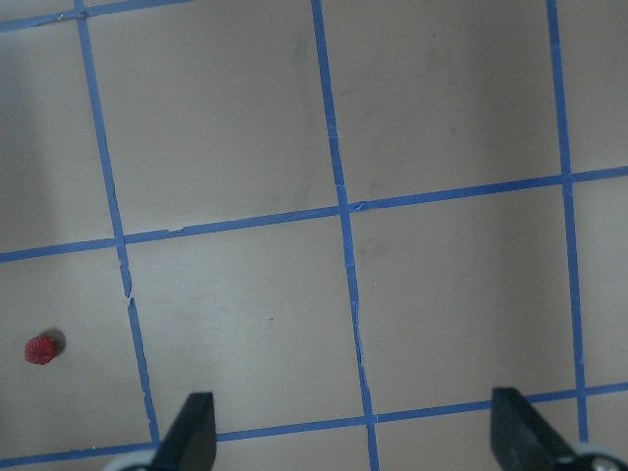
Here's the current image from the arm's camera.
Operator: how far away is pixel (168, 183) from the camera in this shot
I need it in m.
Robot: 0.483 m
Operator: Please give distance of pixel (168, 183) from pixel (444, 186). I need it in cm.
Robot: 29.2 cm
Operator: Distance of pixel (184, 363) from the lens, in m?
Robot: 0.506 m
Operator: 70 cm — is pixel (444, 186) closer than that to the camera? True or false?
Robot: True
